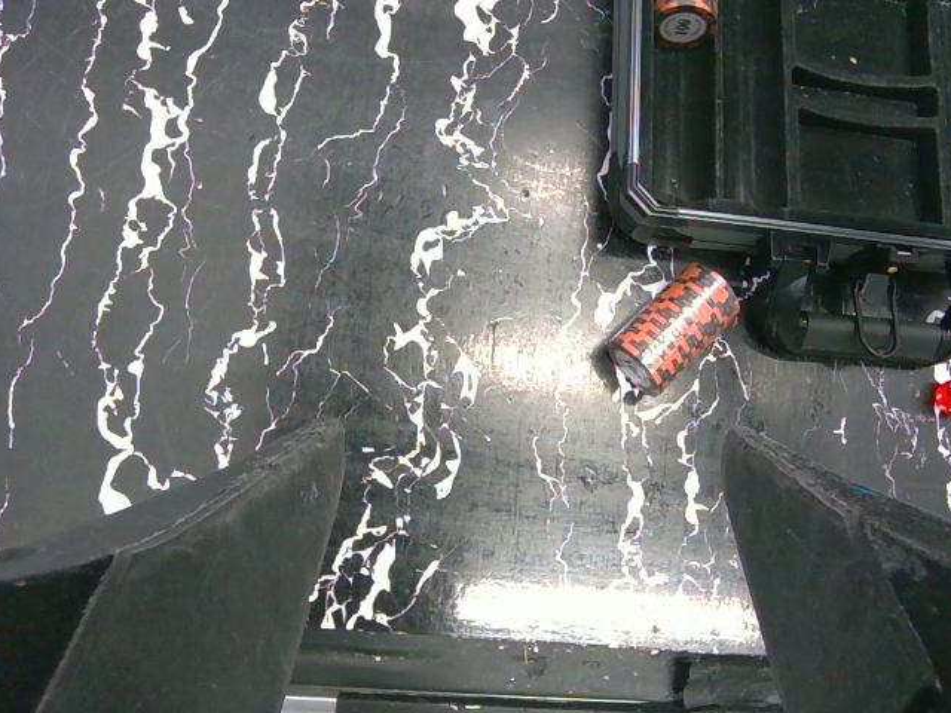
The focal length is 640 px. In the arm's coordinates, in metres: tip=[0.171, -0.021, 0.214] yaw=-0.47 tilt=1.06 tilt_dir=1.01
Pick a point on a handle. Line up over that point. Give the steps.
Handle: pixel (803, 333)
Spot straight below the gripper: (471, 459)
Error right in the picture ≈ 0.186 m
Error up in the picture ≈ 0.072 m
Picture right, in the arm's axes = (cos(yaw), sin(yaw)) = (cos(-0.47), sin(-0.47)) = (0.892, -0.453)
Picture up, in the arm's axes = (-sin(yaw), cos(yaw)) = (0.453, 0.892)
Move = error right · picture right + error up · picture up = 0.186 · (0.892, -0.453) + 0.072 · (0.453, 0.892) = (0.199, -0.020) m
Goal = tip + move = (0.171, -0.021) + (0.199, -0.020) = (0.370, -0.041) m
Distance to move = √(0.199² + (-0.020)²) = 0.200 m
Lined up before the move (within 0.02 m)? 0.200 ≥ 0.02, so no
